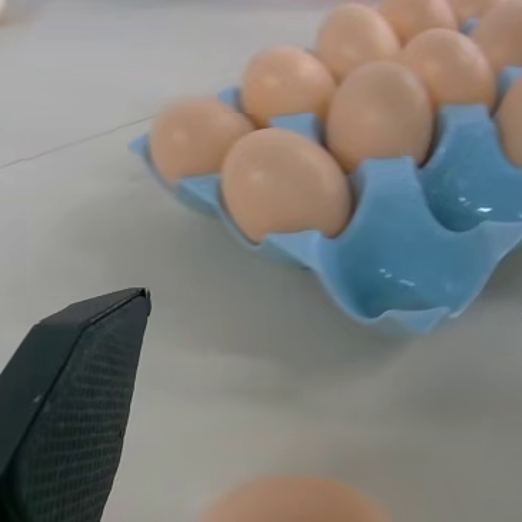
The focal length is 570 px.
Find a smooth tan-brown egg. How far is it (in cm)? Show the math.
Pixel: (381, 115)
Opposite edges: (328, 117), (432, 117)
Span in the image = 432 − 328 = 104 px
Physical span ≈ 3.8 cm
Depth = focal length × physical span ÷ span in the image = 570 × 3.8 ÷ 104 = 20.8 cm
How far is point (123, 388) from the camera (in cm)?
8.9
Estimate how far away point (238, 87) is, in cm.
23.6
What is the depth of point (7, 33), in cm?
42.0
